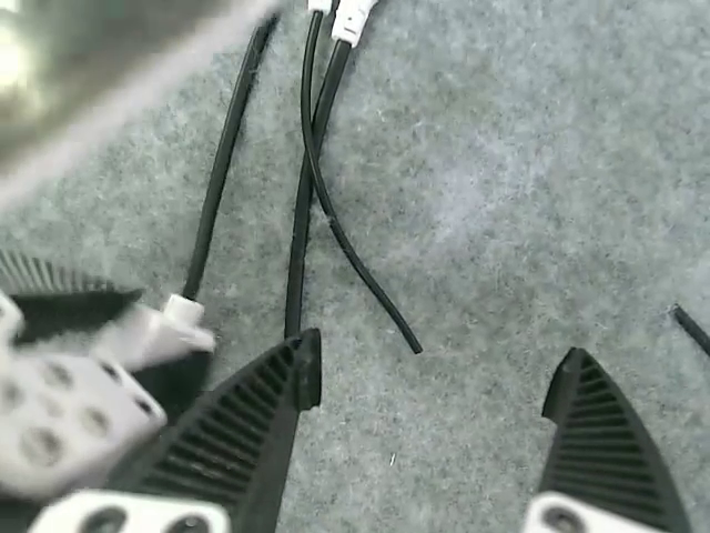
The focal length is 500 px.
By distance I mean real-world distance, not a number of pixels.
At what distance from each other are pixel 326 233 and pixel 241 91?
59mm

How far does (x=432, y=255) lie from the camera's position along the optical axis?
7.37 inches

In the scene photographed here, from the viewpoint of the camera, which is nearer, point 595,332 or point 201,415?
point 201,415

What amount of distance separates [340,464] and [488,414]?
5.8cm

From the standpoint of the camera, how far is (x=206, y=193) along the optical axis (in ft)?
0.593

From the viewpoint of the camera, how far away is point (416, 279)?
0.187 meters

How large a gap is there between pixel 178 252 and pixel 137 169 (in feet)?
0.108

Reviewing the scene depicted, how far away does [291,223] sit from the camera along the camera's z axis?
0.183 m

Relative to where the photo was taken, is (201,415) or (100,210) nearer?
(201,415)

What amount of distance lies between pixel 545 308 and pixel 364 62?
0.373 ft

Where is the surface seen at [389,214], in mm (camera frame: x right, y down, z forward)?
(15, -17, 186)

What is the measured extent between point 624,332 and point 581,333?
1.7cm

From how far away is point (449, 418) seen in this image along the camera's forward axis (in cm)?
18.8

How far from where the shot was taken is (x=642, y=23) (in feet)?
0.640

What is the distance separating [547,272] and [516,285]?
0.013 metres

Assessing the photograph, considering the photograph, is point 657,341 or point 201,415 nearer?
point 201,415

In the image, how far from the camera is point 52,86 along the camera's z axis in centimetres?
18.0

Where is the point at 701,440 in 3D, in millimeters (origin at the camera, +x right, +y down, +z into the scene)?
(137, 69, 195)

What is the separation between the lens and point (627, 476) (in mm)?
83

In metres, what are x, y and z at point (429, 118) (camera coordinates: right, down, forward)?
(0.030, -0.053, 0.187)

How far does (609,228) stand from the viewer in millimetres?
193
